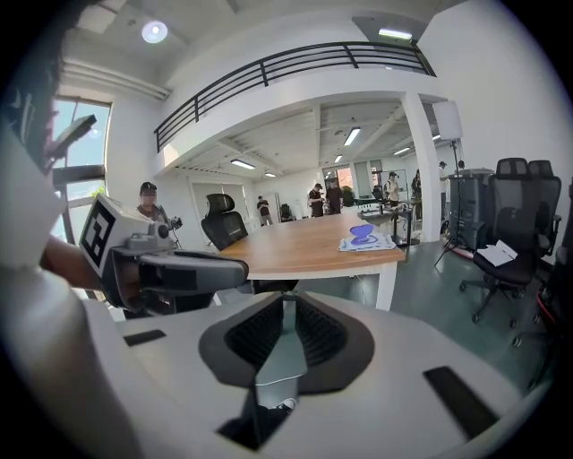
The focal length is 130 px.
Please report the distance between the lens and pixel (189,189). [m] 3.679 m
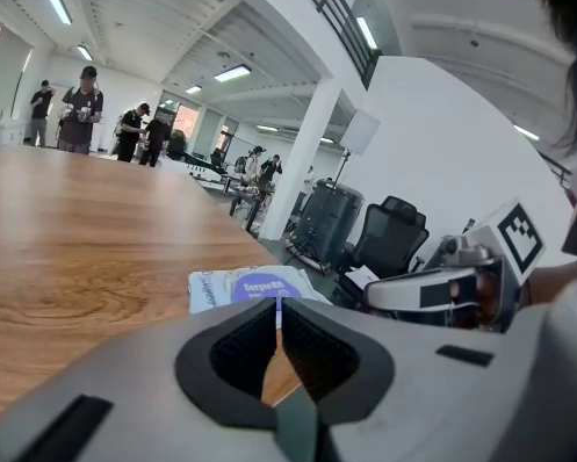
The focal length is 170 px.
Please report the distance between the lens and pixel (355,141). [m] 1.535 m
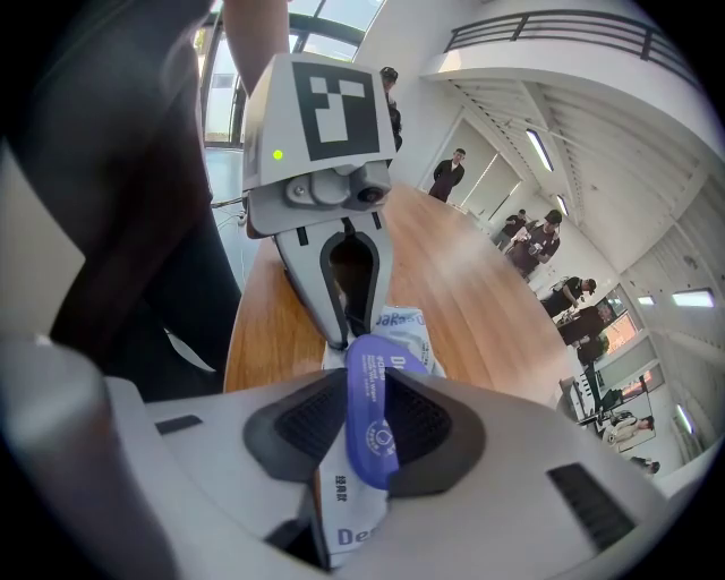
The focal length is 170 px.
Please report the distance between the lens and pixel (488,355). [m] 0.222 m
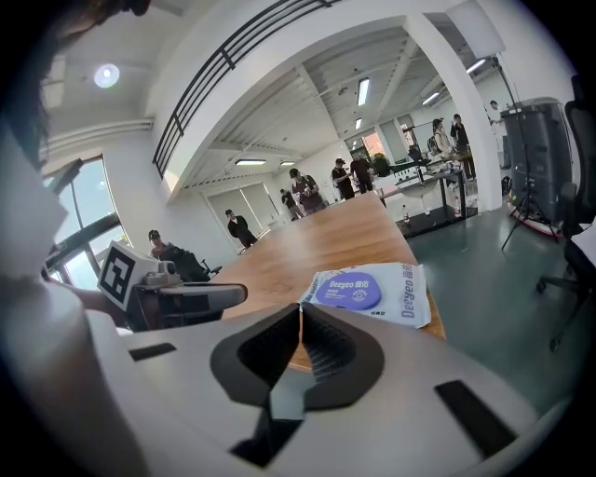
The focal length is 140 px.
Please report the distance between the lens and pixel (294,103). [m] 2.226 m
